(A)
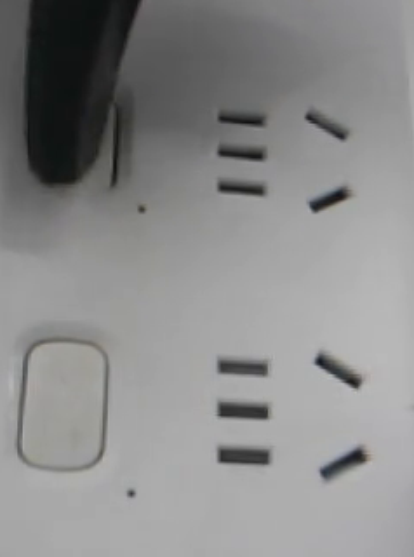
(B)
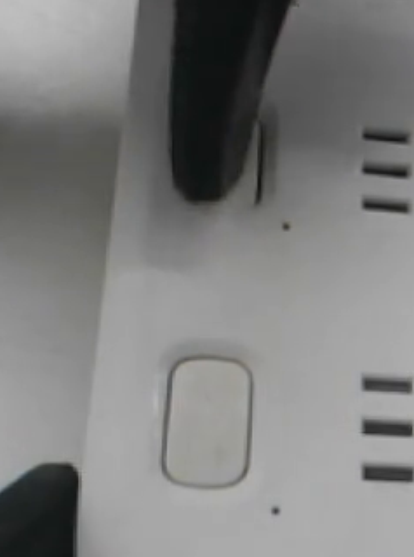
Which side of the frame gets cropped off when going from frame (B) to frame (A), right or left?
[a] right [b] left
[b]
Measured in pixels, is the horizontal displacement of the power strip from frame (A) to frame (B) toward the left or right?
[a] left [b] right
[b]
